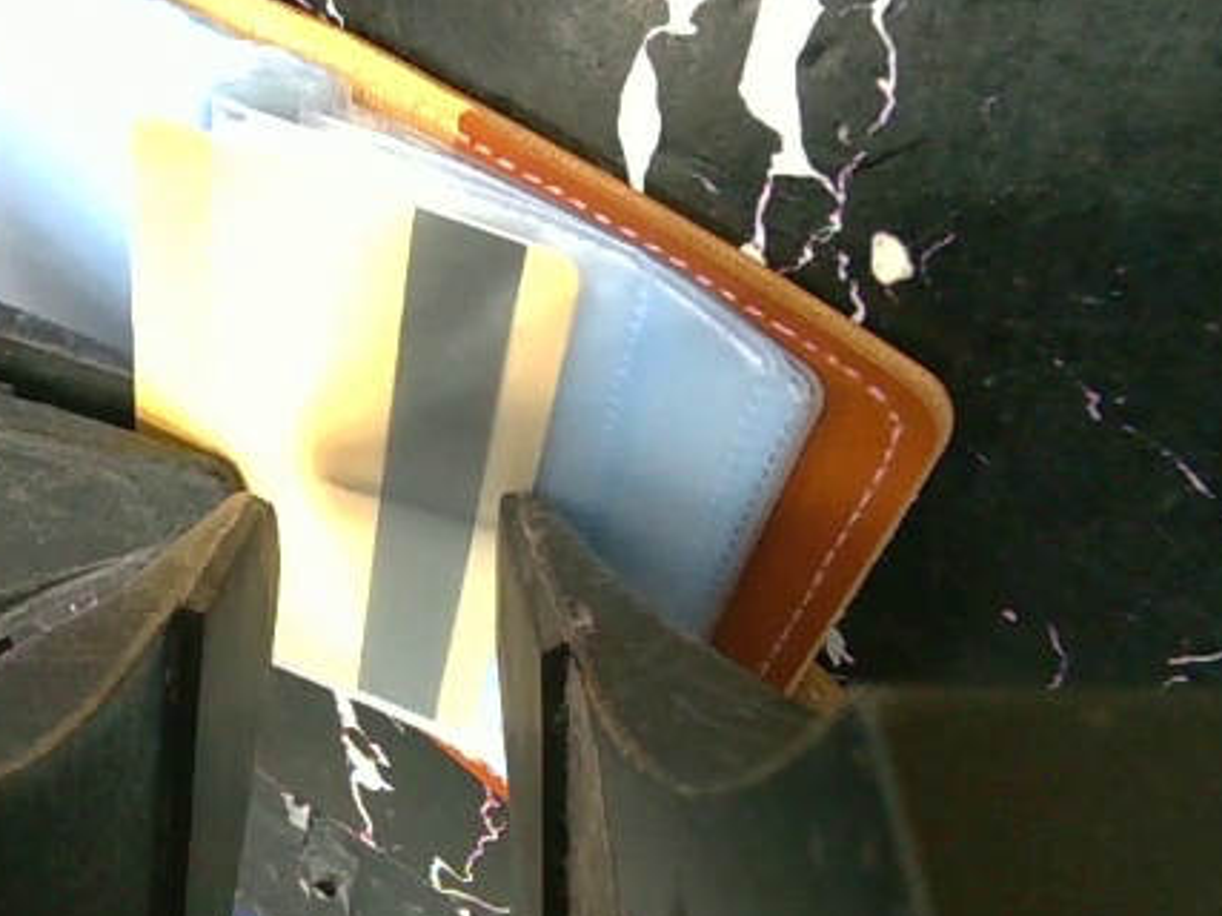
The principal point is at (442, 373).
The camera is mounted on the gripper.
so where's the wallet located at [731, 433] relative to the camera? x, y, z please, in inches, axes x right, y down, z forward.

1.1, 0.2, 4.8

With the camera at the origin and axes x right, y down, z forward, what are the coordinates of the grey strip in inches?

0.1, -0.5, 5.2

